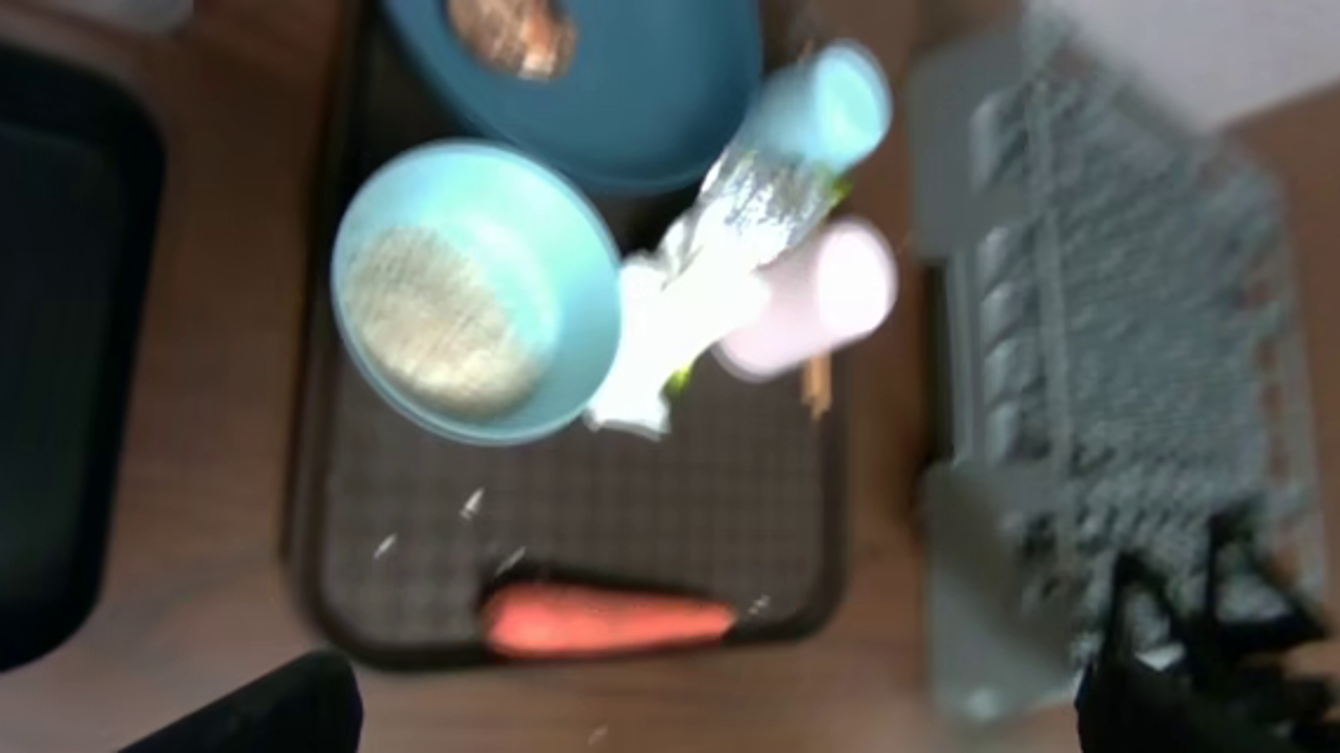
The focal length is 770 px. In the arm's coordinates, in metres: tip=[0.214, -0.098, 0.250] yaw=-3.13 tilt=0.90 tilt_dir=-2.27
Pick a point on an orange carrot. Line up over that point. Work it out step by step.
Orange carrot: pixel (545, 622)
Spot straight below the gripper: (297, 602)
Gap right in the picture ≈ 0.091 m
Gap up in the picture ≈ -0.009 m
Picture right, in the arm's axes = (cos(yaw), sin(yaw)) = (cos(-3.13), sin(-3.13)) = (-1.000, -0.012)
Picture up, in the arm's axes = (-sin(yaw), cos(yaw)) = (0.012, -1.000)
Move = gap right × picture right + gap up × picture up = 0.091 × (-1.000, -0.012) + (-0.009) × (0.012, -1.000) = (-0.091, 0.008) m
New position = tip + move = (0.214, -0.098) + (-0.091, 0.008) = (0.123, -0.090) m
Length of the move = √((-0.091)² + 0.008²) = 0.091 m
Lined up before moving (within 0.02 m)? 0.091 ≥ 0.02, so no
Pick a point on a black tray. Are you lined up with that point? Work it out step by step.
Black tray: pixel (64, 142)
Spot straight below the gripper: (297, 602)
Gap right in the picture ≈ -0.088 m
Gap up in the picture ≈ 0.158 m
Picture right, in the arm's axes = (cos(yaw), sin(yaw)) = (cos(-3.13), sin(-3.13)) = (-1.000, -0.012)
Picture up, in the arm's axes = (-sin(yaw), cos(yaw)) = (0.012, -1.000)
Move = gap right × picture right + gap up × picture up = -0.088 × (-1.000, -0.012) + 0.158 × (0.012, -1.000) = (0.090, -0.157) m
New position = tip + move = (0.214, -0.098) + (0.090, -0.157) = (0.304, -0.255) m
Length of the move = √(0.090² + (-0.157)²) = 0.181 m
Lined up (within 0.02 m)? 0.181 ≥ 0.02, so no
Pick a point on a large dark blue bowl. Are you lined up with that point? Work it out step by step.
Large dark blue bowl: pixel (629, 121)
Spot straight below the gripper: (297, 602)
Gap right in the picture ≈ 0.132 m
Gap up in the picture ≈ 0.247 m
Picture right, in the arm's axes = (cos(yaw), sin(yaw)) = (cos(-3.13), sin(-3.13)) = (-1.000, -0.012)
Picture up, in the arm's axes = (-sin(yaw), cos(yaw)) = (0.012, -1.000)
Move = gap right × picture right + gap up × picture up = 0.132 × (-1.000, -0.012) + 0.247 × (0.012, -1.000) = (-0.129, -0.249) m
New position = tip + move = (0.214, -0.098) + (-0.129, -0.249) = (0.085, -0.347) m
Length of the move = √((-0.129)² + (-0.249)²) = 0.280 m
Lined up (within 0.02 m)? 0.280 ≥ 0.02, so no
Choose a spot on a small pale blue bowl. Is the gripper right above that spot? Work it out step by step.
Small pale blue bowl: pixel (467, 189)
Spot straight below the gripper: (297, 602)
Gap right in the picture ≈ 0.041 m
Gap up in the picture ≈ 0.170 m
Picture right, in the arm's axes = (cos(yaw), sin(yaw)) = (cos(-3.13), sin(-3.13)) = (-1.000, -0.012)
Picture up, in the arm's axes = (-sin(yaw), cos(yaw)) = (0.012, -1.000)
Move = gap right × picture right + gap up × picture up = 0.041 × (-1.000, -0.012) + 0.170 × (0.012, -1.000) = (-0.039, -0.170) m
New position = tip + move = (0.214, -0.098) + (-0.039, -0.170) = (0.175, -0.268) m
Length of the move = √((-0.039)² + (-0.170)²) = 0.174 m
Lined up (within 0.02 m)? 0.174 ≥ 0.02, so no
